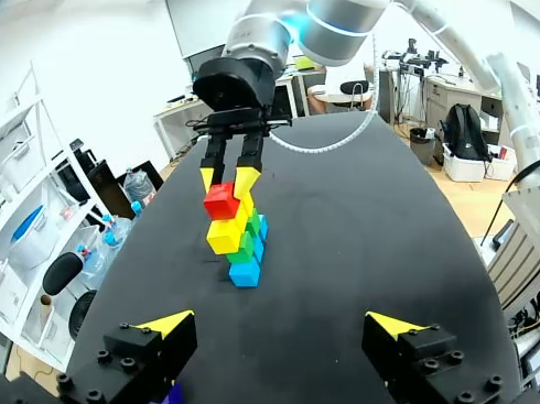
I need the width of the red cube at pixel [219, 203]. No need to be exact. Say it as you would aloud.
forty millimetres
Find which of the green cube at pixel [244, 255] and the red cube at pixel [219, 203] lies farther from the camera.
the green cube
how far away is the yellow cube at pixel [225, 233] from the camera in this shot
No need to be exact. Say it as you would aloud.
two hundred sixty-three millimetres
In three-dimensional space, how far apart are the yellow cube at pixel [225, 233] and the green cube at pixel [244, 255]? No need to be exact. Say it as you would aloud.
forty-four millimetres
